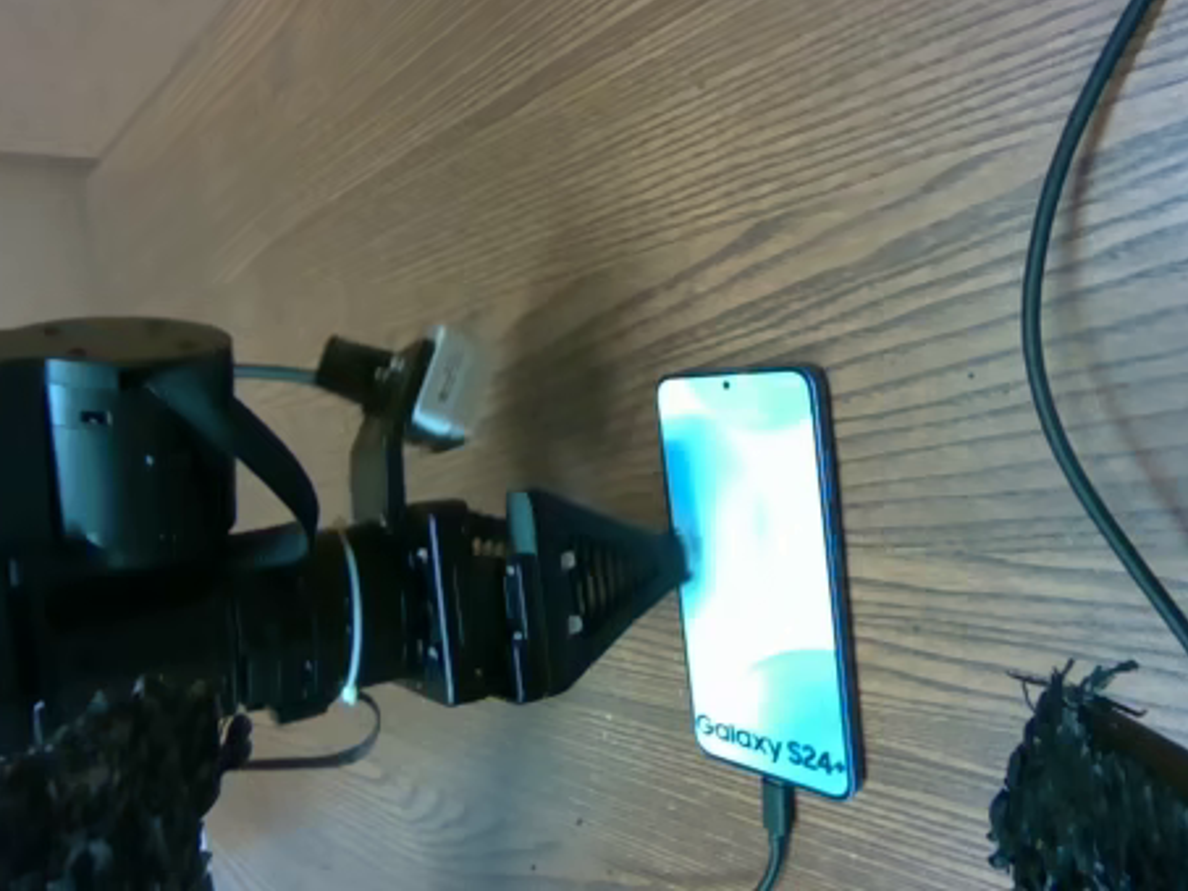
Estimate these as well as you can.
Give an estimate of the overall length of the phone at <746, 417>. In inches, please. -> 6.2 inches
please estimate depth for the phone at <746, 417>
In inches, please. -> 12.3 inches
